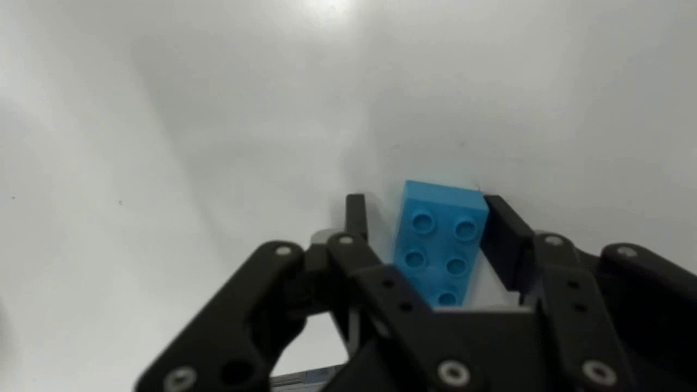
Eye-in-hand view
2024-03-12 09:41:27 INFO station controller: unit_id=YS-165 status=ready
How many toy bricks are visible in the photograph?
There is one toy brick visible.

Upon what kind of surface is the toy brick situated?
It is situated on a smooth, pale surface.

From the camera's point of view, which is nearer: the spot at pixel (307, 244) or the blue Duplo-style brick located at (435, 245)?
the blue Duplo-style brick located at (435, 245)

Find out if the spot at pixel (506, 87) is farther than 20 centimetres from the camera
no

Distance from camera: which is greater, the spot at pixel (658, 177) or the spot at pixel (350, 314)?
the spot at pixel (658, 177)

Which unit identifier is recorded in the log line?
The identifier is YS-165.

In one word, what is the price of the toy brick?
Unknown

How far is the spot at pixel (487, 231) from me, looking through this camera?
15.8 centimetres

